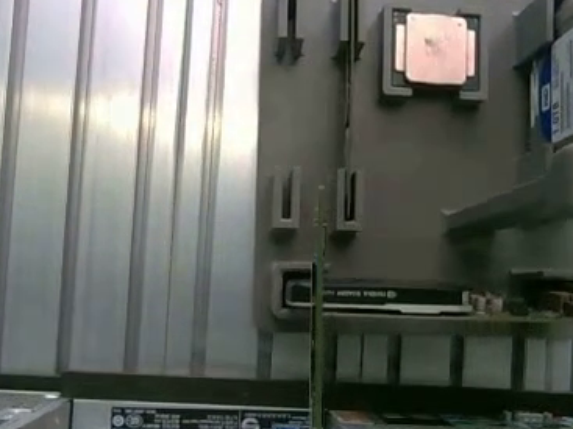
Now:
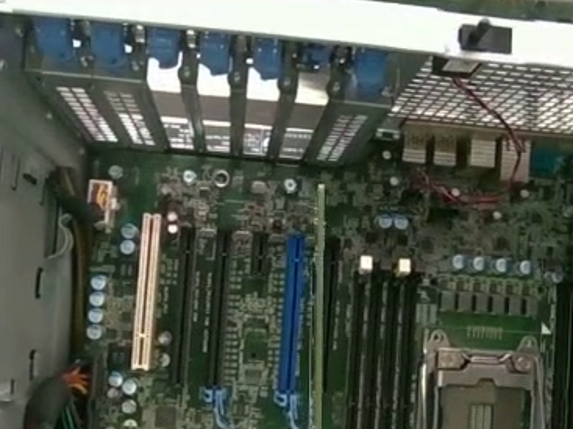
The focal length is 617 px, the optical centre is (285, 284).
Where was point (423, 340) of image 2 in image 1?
out of view
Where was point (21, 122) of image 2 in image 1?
out of view
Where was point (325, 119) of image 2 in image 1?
out of view
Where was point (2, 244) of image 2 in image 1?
out of view
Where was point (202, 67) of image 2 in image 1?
out of view
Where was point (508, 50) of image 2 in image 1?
out of view
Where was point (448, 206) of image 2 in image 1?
out of view
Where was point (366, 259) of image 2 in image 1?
out of view
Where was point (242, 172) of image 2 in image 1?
out of view
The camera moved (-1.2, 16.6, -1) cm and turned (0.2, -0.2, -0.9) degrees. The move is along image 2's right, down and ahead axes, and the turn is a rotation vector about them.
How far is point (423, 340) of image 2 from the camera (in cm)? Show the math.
Same point in image 1: out of view, so can't triangulate
Estimated depth ≈ 36.1 cm
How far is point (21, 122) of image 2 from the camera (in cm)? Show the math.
Same point in image 1: out of view, so can't triangulate
Estimated depth ≈ 24.7 cm
